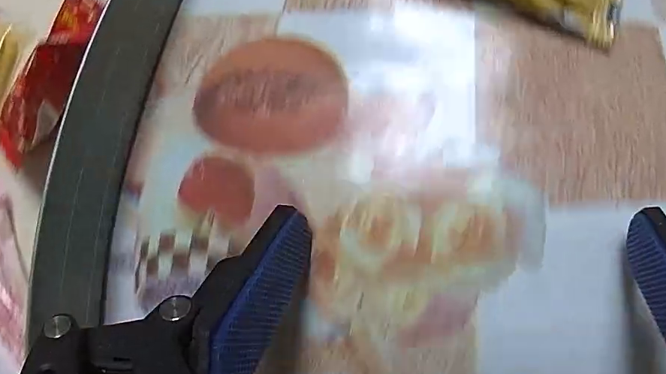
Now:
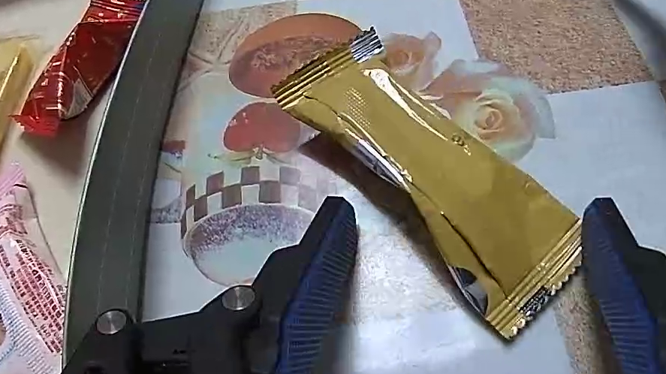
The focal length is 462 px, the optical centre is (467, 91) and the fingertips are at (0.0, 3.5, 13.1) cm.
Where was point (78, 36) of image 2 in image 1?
[39, 55]
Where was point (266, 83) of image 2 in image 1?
[228, 129]
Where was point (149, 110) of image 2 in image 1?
[105, 143]
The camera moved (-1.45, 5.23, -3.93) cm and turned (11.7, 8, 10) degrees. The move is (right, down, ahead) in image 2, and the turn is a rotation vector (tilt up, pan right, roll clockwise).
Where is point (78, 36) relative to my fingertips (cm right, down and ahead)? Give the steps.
Match in image 1: (39, 55)
Lens distortion: too large to triangulate
Estimated depth ~ 11.9 cm
Right of the camera ~ -13.8 cm
Down from the camera ~ -2.0 cm
Offset = (right, down, depth) - fingertips = (-13.8, -2.0, 11.9) - (0.0, 3.5, 13.1) = (-13.8, -5.5, -1.2) cm
Between the fingers? no
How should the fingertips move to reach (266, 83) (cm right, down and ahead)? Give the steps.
Match in image 1: (228, 129)
Lens distortion: large, but it mostly cancels out here
With the camera's turn undone = (228, 129) rotated by (-11.7, -8, -10) degrees = (145, 289)
Shift in y = 289 - 83 = 206 px
Pixels from centre = 289 - 91 = 198 px
Depth = (focal length * move down - pixels from centre * move ahead) / shift = (462 * 5.23 - 198 * (-3.93)) / 206 = (2416.26 - (-778.14)) / 206 = 3194.4 / 206 = 15.5 cm
Right of the camera ~ -7.2 cm
Down from the camera ~ -0.3 cm
Offset = (right, down, depth) - fingertips = (-7.2, -0.3, 15.5) - (0.0, 3.5, 13.1) = (-7.2, -3.8, 2.4) cm
Between the fingers? no
